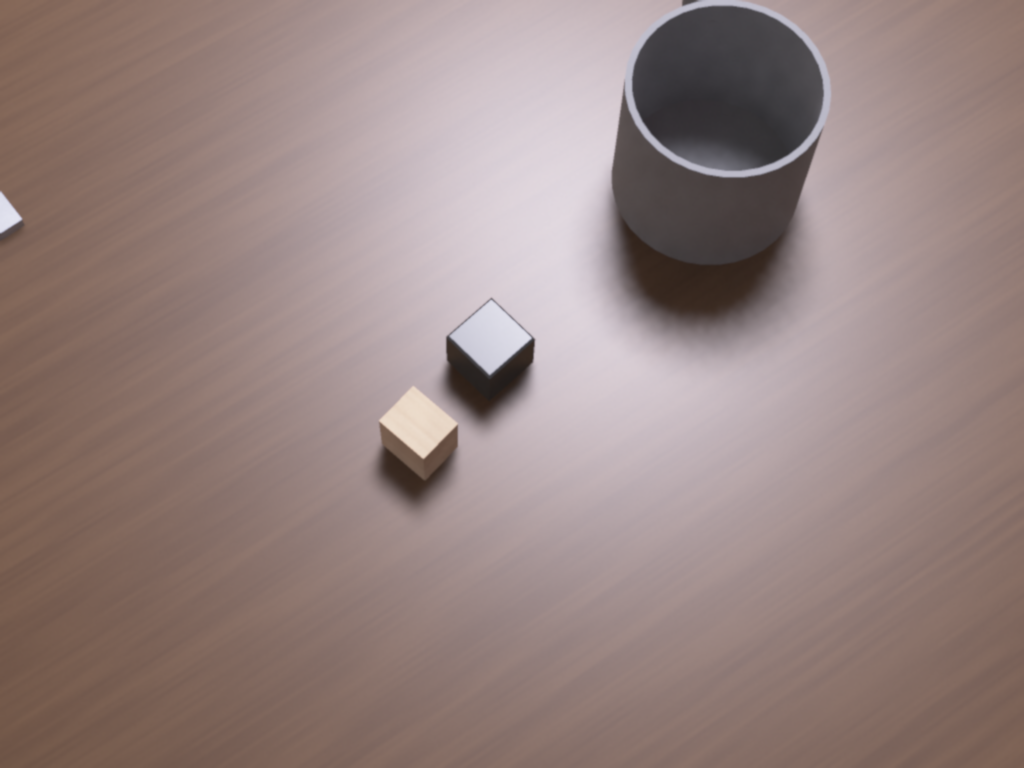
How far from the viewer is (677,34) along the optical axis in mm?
834

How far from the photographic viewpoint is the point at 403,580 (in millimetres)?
803

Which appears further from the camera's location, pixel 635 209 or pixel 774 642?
pixel 635 209

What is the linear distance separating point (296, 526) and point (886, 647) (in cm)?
25.7

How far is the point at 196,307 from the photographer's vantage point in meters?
0.851

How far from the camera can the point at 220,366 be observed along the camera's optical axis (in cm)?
84.0

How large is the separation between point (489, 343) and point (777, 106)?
0.595ft

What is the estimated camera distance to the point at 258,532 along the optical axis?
2.658ft

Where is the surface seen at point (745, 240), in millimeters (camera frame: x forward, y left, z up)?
(847, -105, 65)

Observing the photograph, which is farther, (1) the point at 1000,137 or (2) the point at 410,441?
(1) the point at 1000,137

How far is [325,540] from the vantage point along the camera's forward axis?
31.86 inches

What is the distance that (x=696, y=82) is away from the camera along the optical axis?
2.884ft

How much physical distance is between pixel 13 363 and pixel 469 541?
22.0 cm

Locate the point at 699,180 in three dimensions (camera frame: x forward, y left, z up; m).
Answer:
(0.795, -0.079, 0.086)

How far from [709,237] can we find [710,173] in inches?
2.19

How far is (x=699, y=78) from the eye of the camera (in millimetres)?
876

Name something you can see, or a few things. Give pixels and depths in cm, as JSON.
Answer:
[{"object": "block", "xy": [419, 433], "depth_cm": 80.0}]

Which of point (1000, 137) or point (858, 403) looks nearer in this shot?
point (858, 403)
